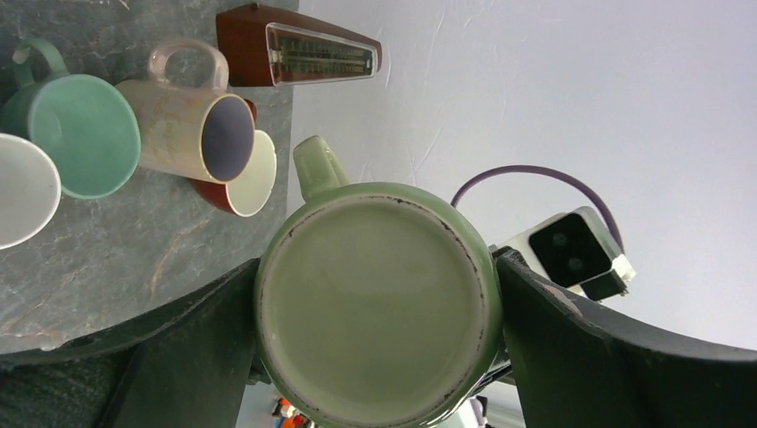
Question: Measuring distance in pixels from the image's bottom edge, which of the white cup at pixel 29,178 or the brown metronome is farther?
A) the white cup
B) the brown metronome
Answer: B

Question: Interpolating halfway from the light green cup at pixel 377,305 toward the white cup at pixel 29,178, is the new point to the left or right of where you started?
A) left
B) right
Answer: A

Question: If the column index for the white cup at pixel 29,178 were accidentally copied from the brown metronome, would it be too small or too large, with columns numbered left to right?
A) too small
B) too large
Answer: B

